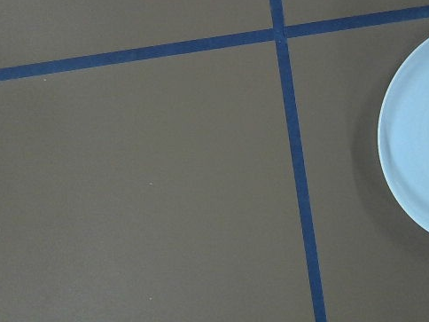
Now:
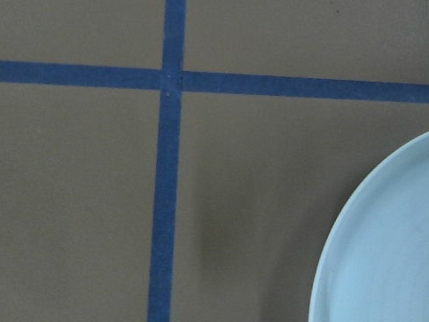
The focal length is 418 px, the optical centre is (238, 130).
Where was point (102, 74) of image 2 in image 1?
[242, 37]
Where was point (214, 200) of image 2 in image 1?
[316, 95]
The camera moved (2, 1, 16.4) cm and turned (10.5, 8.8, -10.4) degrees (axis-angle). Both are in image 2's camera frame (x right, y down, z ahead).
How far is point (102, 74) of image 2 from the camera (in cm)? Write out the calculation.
Match in image 1: (242, 37)
Lens distortion: small
With the camera's turn undone = (242, 37) rotated by (-10.5, -8.8, 10.4) degrees = (188, 111)
Shift in x = 188 − 102 = 86 px
Pixels from centre = 188 − 238 = -50 px
Depth = (focal length × move right − pixels from centre × move ahead) / shift = (418 × 2 − (-50) × 16.4) / 86 = (836 − (-820)) / 86 = 1656 / 86 = 19.3 cm
